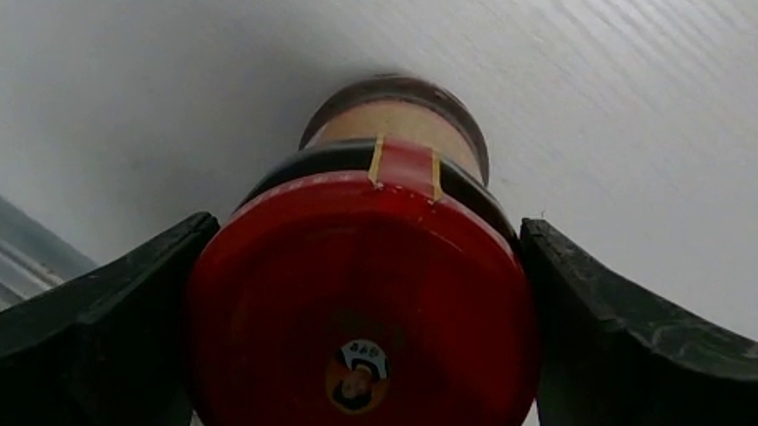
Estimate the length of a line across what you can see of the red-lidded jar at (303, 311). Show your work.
True span ~ 5.8 cm
Edges: (188, 341), (516, 257)
Apparent span = sqrt((516 - 188)**2 + (341 - 257)**2) = 339 px
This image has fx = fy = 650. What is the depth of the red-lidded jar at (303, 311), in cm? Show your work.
Depth = focal length * true span / apparent span = 650 * 5.8 / 339 = 11.1 cm
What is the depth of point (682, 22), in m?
0.231
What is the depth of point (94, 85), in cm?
23.8
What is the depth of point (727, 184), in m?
0.250
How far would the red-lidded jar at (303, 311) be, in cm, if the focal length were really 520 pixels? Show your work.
Depth = focal length * true span / apparent span = 520 * 5.8 / 339 = 8.9 cm
